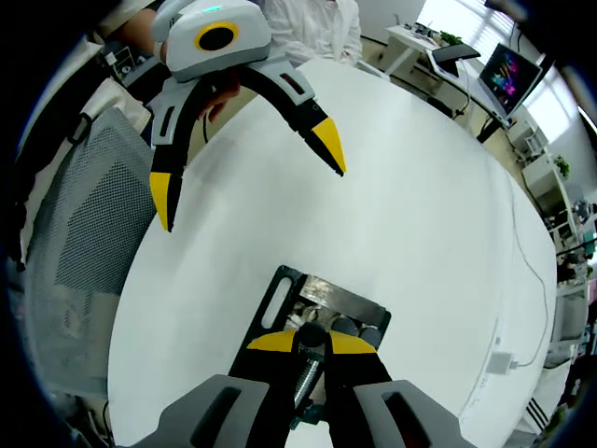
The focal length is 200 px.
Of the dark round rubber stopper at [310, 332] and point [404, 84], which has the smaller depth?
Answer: dark round rubber stopper at [310, 332]
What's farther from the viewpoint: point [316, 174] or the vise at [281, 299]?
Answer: point [316, 174]
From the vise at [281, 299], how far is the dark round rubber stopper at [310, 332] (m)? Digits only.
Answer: 0.082
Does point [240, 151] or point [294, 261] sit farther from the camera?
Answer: point [240, 151]
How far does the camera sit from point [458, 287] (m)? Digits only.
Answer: 0.219
